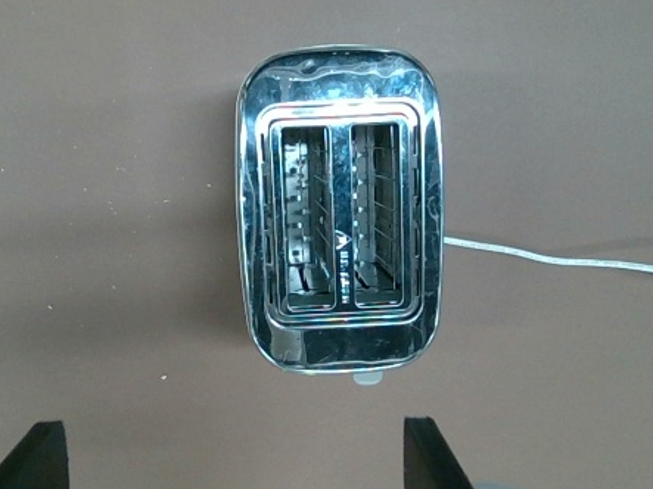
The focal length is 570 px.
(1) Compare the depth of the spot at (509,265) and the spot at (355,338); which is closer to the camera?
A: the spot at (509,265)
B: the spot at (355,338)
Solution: B
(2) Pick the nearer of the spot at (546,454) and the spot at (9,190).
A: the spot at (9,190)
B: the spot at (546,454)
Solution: A
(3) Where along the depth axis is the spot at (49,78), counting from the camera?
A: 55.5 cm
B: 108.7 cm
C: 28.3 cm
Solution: A
